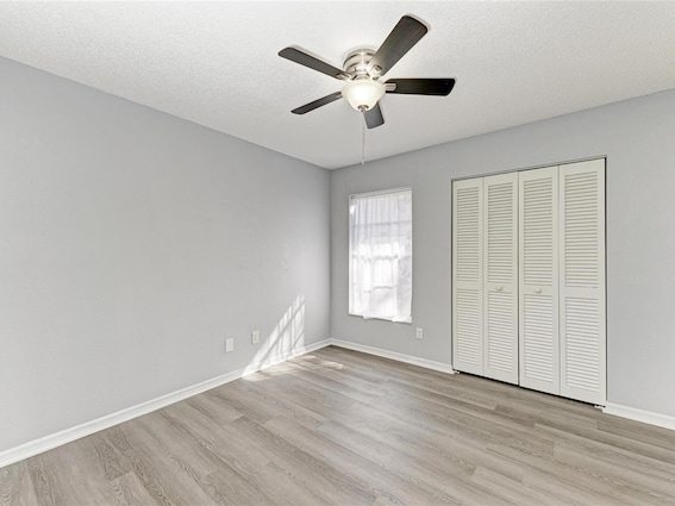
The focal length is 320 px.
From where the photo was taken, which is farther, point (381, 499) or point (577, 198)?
point (577, 198)

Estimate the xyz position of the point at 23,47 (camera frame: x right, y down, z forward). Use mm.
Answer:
(-1875, -1230, 1963)

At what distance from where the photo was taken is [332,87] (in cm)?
239

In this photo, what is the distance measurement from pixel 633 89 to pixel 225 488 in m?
3.83

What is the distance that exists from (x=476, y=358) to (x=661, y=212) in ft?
6.36

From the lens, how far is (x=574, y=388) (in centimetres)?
273

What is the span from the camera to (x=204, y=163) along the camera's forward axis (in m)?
3.11

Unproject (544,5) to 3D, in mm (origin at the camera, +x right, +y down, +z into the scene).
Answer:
(1026, -1226, 1583)

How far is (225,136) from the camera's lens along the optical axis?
130 inches

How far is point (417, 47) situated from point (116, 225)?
8.13ft

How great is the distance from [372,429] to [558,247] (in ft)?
7.29

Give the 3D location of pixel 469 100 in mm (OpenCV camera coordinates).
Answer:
(1048, -1209, 2544)

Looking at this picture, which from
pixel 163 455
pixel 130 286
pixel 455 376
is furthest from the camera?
pixel 455 376

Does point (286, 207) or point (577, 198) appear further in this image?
point (286, 207)

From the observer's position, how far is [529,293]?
9.79ft

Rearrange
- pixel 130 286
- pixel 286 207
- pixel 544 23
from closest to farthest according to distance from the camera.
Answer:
pixel 544 23
pixel 130 286
pixel 286 207

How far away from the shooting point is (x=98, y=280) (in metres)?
2.43

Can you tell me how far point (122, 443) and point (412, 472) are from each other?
1949 millimetres

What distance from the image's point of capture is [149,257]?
2715 millimetres

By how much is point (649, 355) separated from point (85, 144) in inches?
177

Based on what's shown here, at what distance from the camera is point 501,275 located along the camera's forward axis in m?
3.16

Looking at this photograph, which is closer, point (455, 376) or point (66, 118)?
point (66, 118)

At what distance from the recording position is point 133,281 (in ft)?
8.60
